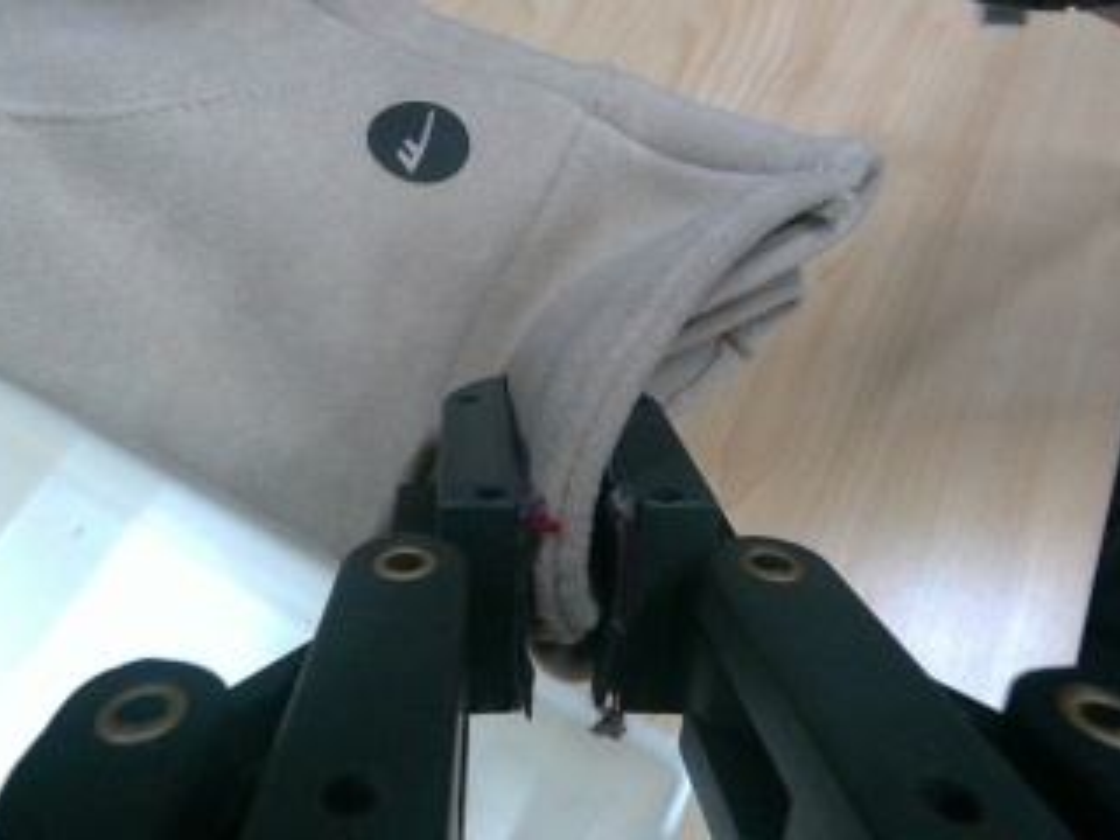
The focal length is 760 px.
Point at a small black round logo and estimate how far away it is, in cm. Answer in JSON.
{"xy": [418, 131], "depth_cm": 18.9}
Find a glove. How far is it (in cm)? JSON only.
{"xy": [372, 197], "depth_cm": 18.1}
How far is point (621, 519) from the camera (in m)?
0.081
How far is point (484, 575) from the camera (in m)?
0.081
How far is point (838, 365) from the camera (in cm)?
32.7
